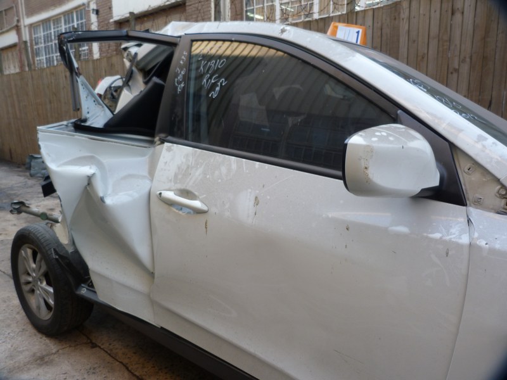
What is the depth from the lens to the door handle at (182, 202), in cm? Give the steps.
Edges: (156, 193), (208, 210)
True size across the line of sight ≈ 18.8 cm
Size in the image = sqrt((208 - 156)^2 + (210 - 193)^2) = 55 px
Focal length ≈ 370 px
Distance from the camera = focal length * true size / size in the image = 370 * 18.8 / 55 = 126.5 cm
